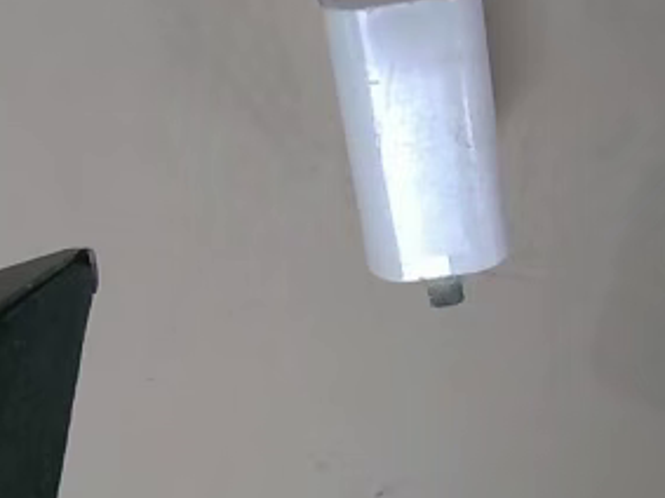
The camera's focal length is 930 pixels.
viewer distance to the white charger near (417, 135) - 134 millimetres
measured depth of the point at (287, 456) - 219 millimetres
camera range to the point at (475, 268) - 146 millimetres
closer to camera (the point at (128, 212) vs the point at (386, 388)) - the point at (128, 212)
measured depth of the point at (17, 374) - 78 millimetres
